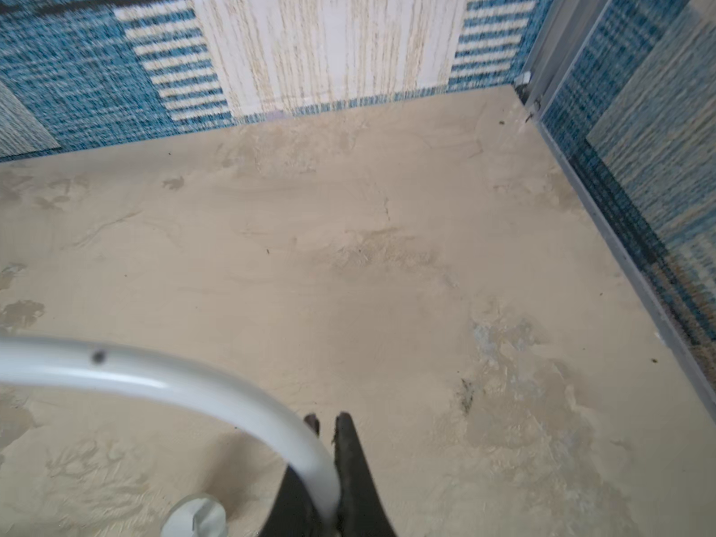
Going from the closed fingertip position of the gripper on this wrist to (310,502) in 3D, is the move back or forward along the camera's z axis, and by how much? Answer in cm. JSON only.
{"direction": "back", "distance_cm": 3.1}

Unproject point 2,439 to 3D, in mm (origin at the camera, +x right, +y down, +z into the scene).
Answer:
(-252, 114, 188)

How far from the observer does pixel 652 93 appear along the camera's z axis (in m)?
0.276

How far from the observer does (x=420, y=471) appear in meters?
0.193

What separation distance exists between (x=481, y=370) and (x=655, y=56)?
27.6cm

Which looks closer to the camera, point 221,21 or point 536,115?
point 221,21

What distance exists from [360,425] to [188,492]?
11.6cm

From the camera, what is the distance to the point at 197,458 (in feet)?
0.622

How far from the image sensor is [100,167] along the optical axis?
0.982 ft

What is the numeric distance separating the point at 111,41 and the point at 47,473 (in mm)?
339

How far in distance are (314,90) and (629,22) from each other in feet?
0.936

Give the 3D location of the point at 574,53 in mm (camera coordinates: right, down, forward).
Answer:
(217, -204, 331)

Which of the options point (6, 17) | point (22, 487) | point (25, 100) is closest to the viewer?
point (22, 487)

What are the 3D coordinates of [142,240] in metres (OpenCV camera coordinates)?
(-0.202, -0.024, 0.261)

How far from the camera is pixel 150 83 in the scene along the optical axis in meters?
0.295

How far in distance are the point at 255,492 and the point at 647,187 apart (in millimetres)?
385

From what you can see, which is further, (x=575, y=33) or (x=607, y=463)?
(x=575, y=33)

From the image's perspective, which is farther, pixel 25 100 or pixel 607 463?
pixel 25 100

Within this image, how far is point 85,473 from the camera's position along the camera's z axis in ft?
0.599

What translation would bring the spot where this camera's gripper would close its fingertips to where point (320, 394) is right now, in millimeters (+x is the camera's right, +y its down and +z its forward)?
(-18, 32, 115)

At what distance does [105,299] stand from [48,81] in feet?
0.753

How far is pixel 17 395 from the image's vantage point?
200mm

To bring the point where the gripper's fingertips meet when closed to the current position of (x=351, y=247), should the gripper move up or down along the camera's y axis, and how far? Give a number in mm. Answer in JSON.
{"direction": "up", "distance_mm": 67}

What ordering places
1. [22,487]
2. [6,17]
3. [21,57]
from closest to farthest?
[22,487] < [6,17] < [21,57]

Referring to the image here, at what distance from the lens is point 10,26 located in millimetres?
234

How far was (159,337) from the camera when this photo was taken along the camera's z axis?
22.2cm

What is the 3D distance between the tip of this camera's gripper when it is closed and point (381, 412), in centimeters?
12.1
